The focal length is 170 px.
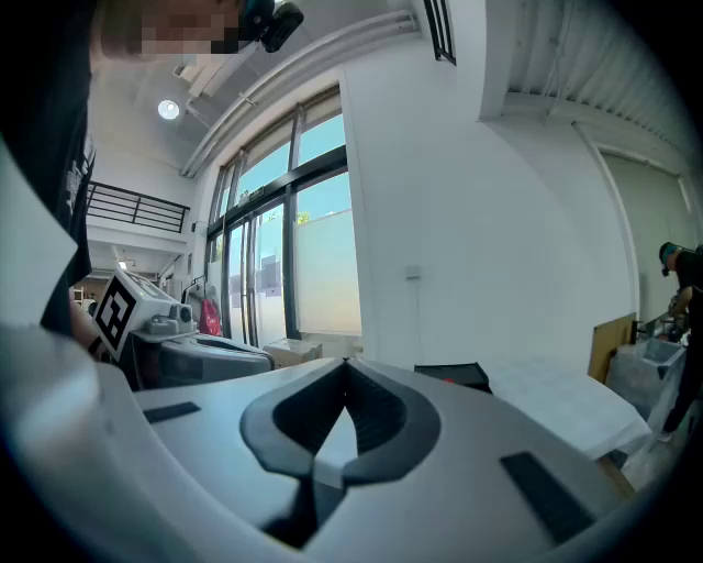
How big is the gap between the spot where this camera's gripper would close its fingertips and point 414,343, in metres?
1.018

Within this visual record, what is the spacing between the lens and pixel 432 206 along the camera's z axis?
957mm

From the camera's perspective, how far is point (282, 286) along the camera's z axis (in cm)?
185.7

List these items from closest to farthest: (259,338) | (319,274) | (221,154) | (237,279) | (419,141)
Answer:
1. (419,141)
2. (319,274)
3. (259,338)
4. (237,279)
5. (221,154)

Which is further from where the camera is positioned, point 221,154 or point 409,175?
point 221,154

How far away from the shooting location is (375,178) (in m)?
1.132

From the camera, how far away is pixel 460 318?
0.860m

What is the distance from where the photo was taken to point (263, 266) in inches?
81.68

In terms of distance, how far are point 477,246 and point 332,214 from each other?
136.1 cm

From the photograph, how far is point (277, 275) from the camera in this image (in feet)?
6.355

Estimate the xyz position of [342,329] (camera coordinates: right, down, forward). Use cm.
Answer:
(-7.3, 50.0, 158.8)

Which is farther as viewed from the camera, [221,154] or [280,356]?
[221,154]

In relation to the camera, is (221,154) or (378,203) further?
(221,154)

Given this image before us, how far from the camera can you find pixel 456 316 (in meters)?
0.872

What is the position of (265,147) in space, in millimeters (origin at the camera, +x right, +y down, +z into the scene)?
(-1616, -2507, 2483)

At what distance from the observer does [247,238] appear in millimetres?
2257

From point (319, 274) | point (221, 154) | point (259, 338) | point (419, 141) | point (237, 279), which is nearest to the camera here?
point (419, 141)

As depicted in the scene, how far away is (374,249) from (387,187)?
46.7 centimetres

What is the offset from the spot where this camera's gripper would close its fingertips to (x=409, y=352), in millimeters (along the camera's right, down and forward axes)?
(388, 419, 867)

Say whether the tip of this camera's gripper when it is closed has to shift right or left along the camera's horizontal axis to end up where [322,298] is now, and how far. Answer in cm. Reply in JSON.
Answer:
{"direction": "left", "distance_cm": 27.5}

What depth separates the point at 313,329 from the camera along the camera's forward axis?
1.731 m

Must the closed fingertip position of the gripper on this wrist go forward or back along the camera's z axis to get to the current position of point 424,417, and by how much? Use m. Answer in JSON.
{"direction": "back", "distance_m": 0.056}

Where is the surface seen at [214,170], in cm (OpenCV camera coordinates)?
(-350.0, -279.7, 312.9)

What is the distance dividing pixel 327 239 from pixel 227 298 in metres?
2.184

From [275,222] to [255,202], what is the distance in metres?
0.557

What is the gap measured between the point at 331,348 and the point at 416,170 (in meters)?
1.792

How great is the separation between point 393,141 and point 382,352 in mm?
1596
